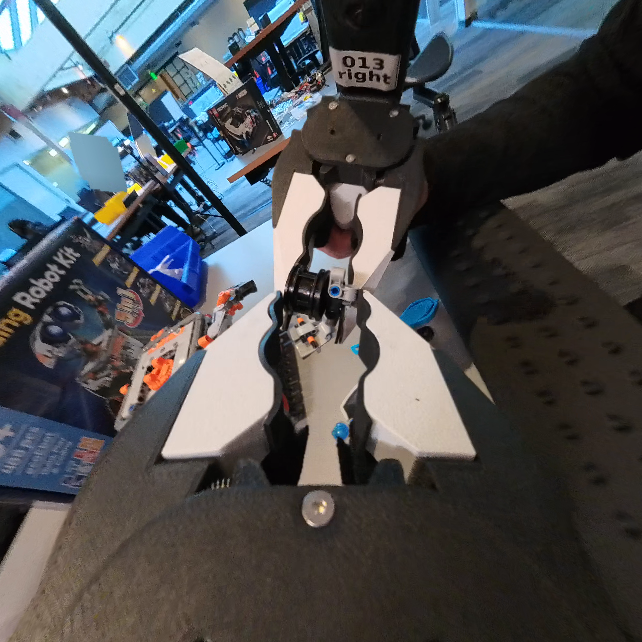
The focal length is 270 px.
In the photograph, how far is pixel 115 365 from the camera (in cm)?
35.0

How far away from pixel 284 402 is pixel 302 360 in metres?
0.061

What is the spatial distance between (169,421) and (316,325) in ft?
0.887

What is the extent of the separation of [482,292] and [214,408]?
9.47 inches

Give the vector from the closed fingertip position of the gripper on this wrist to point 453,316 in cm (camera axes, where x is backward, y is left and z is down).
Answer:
(-9.2, -12.0, 1.2)

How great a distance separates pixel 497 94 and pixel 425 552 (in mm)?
2713

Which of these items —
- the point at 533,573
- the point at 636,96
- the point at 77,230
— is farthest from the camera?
the point at 77,230

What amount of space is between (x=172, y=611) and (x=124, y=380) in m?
0.396

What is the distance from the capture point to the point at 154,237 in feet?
2.059

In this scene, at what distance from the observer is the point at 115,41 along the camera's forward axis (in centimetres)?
468.7

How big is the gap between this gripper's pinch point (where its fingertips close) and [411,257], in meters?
0.220

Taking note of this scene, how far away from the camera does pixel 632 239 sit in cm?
94.4

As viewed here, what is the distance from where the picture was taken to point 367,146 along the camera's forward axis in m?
0.171

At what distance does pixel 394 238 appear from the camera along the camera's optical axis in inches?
6.42

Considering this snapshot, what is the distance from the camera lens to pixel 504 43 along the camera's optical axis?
88.82 inches

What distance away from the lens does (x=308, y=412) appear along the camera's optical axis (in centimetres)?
27.7

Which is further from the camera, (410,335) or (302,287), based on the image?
(302,287)

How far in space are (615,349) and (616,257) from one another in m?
1.161

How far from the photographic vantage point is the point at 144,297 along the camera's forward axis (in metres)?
0.426

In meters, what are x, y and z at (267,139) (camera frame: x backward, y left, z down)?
(-1.489, 0.297, -1.001)

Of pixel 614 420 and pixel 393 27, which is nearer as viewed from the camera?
pixel 393 27

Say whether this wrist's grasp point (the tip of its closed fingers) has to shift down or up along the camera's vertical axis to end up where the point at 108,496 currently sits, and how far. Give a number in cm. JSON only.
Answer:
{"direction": "down", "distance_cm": 5.1}

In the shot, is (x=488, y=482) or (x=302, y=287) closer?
(x=488, y=482)

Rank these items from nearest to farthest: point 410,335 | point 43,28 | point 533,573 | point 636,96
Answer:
point 533,573, point 410,335, point 636,96, point 43,28

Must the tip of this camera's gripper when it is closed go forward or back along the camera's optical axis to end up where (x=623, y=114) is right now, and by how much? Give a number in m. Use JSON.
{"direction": "forward", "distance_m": 0.094}

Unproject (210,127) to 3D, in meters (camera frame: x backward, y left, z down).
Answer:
(-4.649, 1.913, -3.345)

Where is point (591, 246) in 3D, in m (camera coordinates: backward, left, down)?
(-0.995, -0.999, -0.274)
